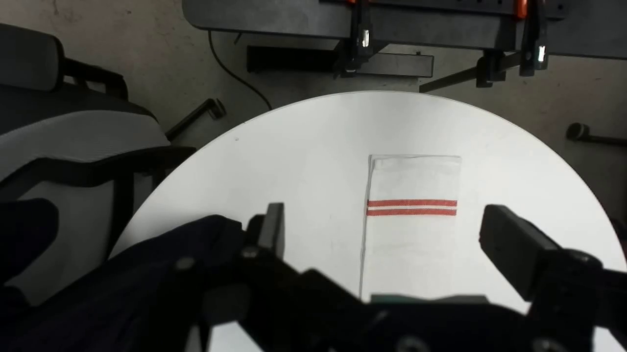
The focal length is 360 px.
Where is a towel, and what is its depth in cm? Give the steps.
Location: (411, 234)
Opposite edges: (364, 224), (455, 229)
Apparent size = √((455 - 364)² + (229 - 224)²) = 91 px
Real size ≈ 15.3 cm
Depth = focal length × real size / apparent size = 360 × 15.3 / 91 = 60.5 cm
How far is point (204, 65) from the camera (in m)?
1.438
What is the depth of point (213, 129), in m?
1.476
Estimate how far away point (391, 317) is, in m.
0.082
